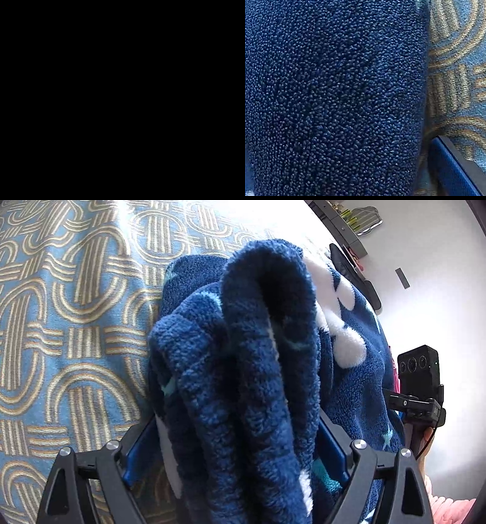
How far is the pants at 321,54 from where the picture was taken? roughly 0.064 m
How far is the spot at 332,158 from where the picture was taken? roughly 0.062 m
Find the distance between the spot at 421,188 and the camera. roughly 0.110 m
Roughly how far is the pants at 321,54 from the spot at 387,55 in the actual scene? roughly 0.020 m
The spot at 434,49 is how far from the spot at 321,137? roughly 0.084 m
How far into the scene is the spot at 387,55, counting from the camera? roughly 0.068 m
